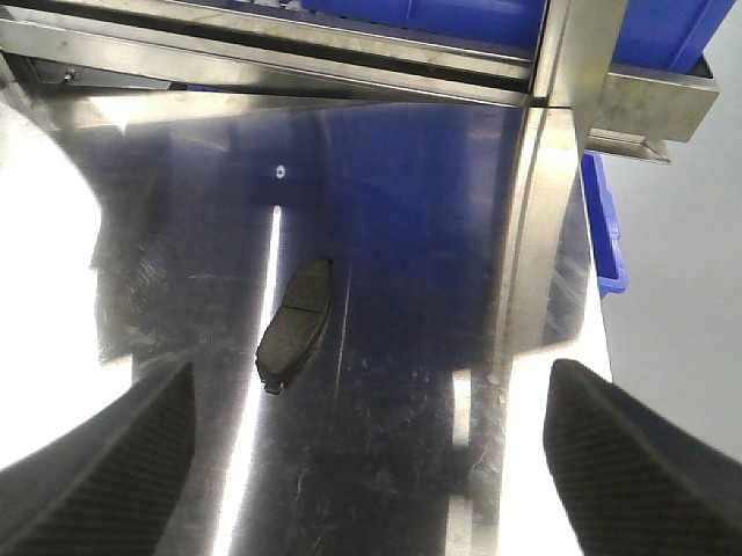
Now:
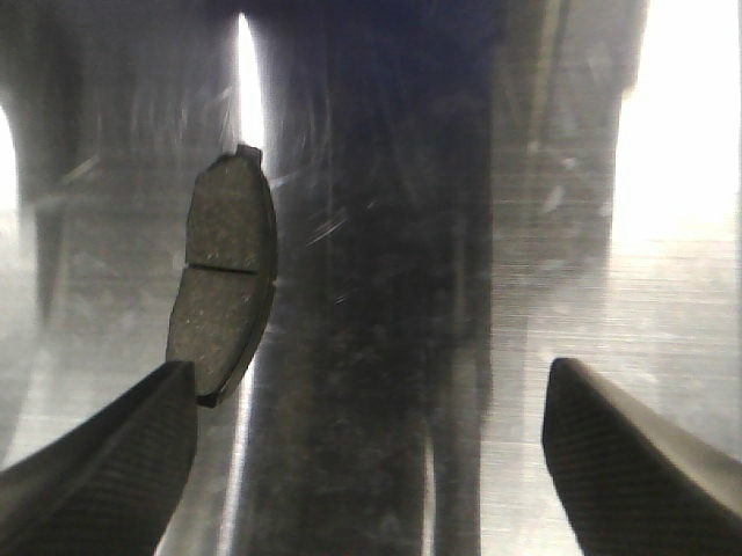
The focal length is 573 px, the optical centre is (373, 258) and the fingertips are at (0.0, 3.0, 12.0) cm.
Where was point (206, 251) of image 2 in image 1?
[295, 300]
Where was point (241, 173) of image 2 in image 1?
[324, 265]
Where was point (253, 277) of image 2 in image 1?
[320, 313]
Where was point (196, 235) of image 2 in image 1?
[291, 292]
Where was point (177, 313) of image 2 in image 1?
[270, 329]
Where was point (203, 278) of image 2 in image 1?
[290, 312]
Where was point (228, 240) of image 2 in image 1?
[309, 295]
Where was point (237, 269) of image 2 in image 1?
[310, 309]
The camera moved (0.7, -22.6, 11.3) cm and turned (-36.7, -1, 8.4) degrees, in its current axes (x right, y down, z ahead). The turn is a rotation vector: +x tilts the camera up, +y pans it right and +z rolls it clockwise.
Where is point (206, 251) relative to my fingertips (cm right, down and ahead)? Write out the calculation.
Same point in image 1: (295, 300)
Lens distortion: small
Without the rotation = (295, 300) rotated by (36.7, 1, -8.4) degrees = (270, -91)
Shift in y = -91 - 251 = -342 px
Pixels from centre = -91 - 258 = -349 px
Depth = (focal length · move down - pixels from centre · move ahead) / shift = (573 · (-22.6) - (-349) · 11.3) / (-342) = (-12949.8 - (-3943.7)) / (-342) = -9006.1 / (-342) = 26.3 cm
Right of the camera = (x - centre x) · depth / focal length = (206 - 373) · 26.3 / 573 = -7.7 cm
Down from the camera = (y - centre y) · depth / focal length = (251 - 258) · 26.3 / 573 = -0.3 cm
From the fingertips = (right, down, depth) - fingertips = (-7.7, -0.3, 26.3) - (0.0, 3.0, 12.0) = (-7.7, -3.3, 14.3) cm
Between the fingers? no
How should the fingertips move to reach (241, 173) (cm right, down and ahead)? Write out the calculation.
Same point in image 1: (324, 265)
Lens distortion: small
Without the rotation = (324, 265) rotated by (36.7, 1, -8.4) degrees = (294, -147)
Shift in y = -147 - 173 = -320 px
Pixels from centre = -147 - 258 = -405 px
Depth = (focal length · move down - pixels from centre · move ahead) / shift = (573 · (-22.6) - (-405) · 11.3) / (-320) = (-12949.8 - (-4576.5)) / (-320) = -8373.3 / (-320) = 26.2 cm
Right of the camera = (x - centre x) · depth / focal length = (241 - 373) · 26.2 / 573 = -6.0 cm
Down from the camera = (y - centre y) · depth / focal length = (173 - 258) · 26.2 / 573 = -3.9 cm
From the fingertips = (right, down, depth) - fingertips = (-6.0, -3.9, 26.2) - (0.0, 3.0, 12.0) = (-6.0, -6.9, 14.2) cm
Between the fingers? no
